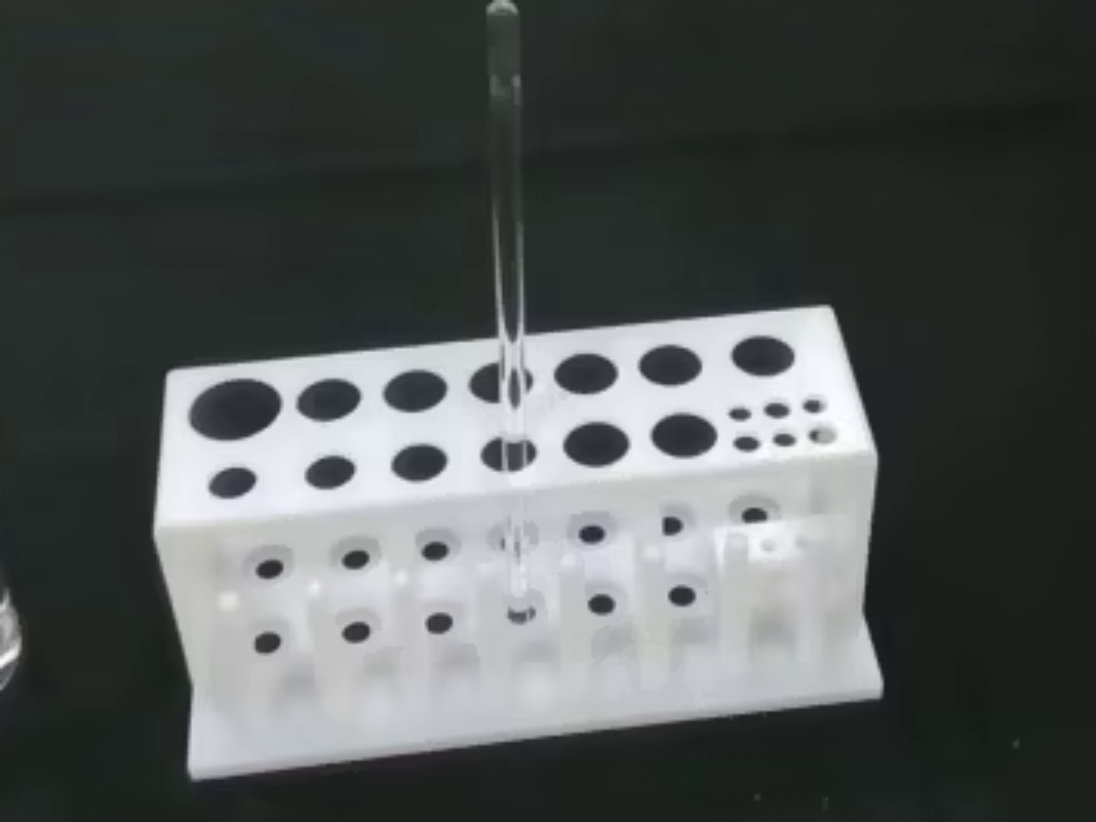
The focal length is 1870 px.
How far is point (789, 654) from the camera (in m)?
0.642
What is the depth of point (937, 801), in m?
0.606
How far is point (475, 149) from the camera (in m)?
0.861
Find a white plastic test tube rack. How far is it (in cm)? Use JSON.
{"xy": [703, 475], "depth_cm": 59.6}
